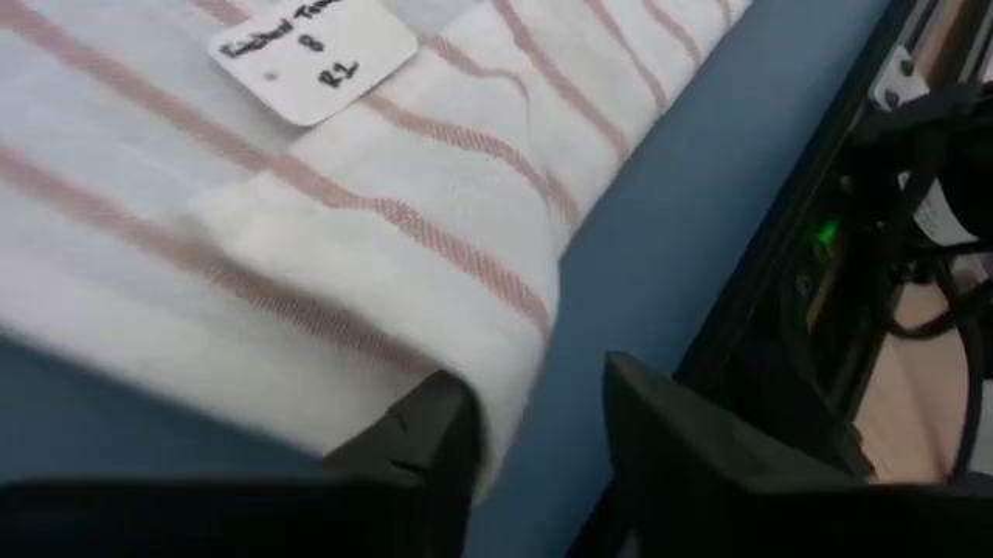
Prompt: From the wrist camera, does the small white tag located at (312,53) show up left or right of the gripper?
Response: left

Prompt: After a 30 mm push forward along its pointing axis, is the end effector still shy of the small white tag located at (312,53)? Return a boolean.
Response: true

Prompt: Which direction, left or right, aligns the end effector with the white paper label located at (936,219)?
Response: right

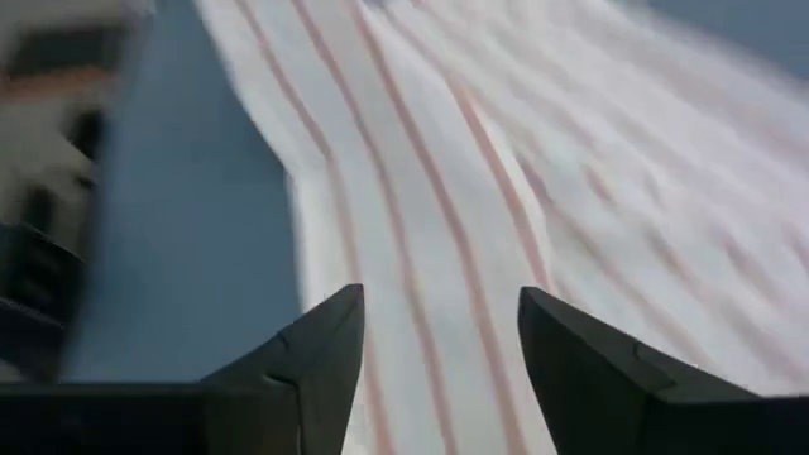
Prompt: From the wrist camera, does the red-striped white towel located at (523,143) show up left or right of the gripper?
Response: right

Prompt: After a 300 mm push forward along its pointing axis, is the end effector still shy of the red-striped white towel? Return a boolean.
Response: false

